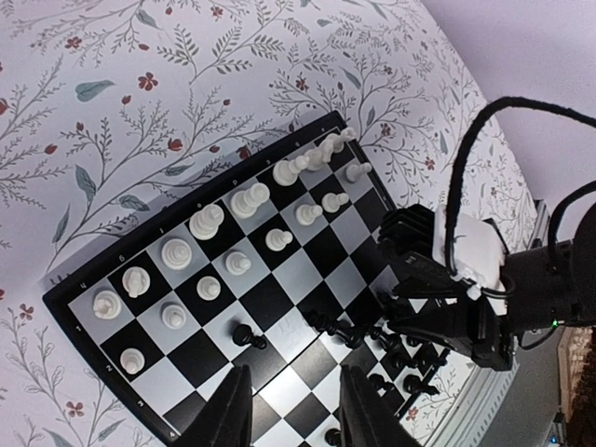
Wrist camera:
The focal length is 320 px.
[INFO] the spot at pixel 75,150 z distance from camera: 0.188 meters.
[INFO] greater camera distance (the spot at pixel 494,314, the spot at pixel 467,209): The spot at pixel 467,209.
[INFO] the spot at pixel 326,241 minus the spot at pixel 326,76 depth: -0.053 meters.
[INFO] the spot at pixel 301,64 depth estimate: 0.291 meters.
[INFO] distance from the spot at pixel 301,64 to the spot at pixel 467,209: 0.277 meters.
